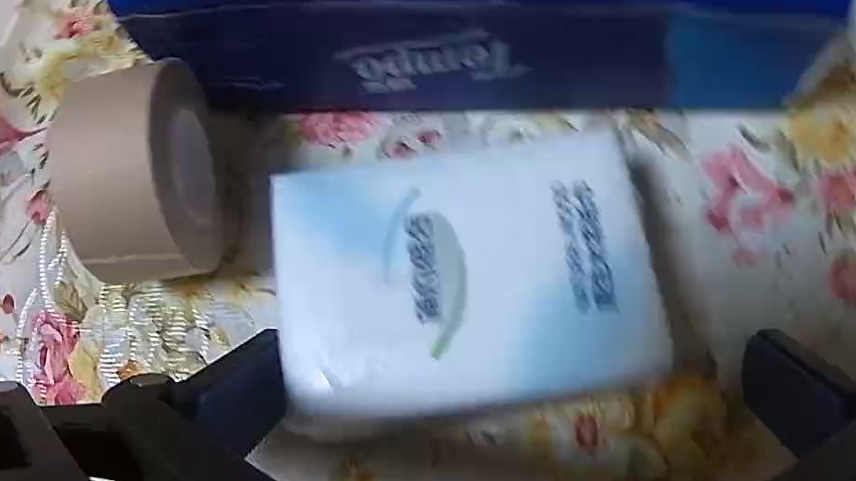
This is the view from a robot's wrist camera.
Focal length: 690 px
Prompt: If this photo were flipped left to right, would the beige tape roll appear to the right or left of the white pocket tissue pack?
Response: right

Prompt: If the beige tape roll and the white pocket tissue pack traded places in a tray, with the beige tape roll moving to where the white pocket tissue pack is, which way in the image would the beige tape roll move, left or right?
Response: right

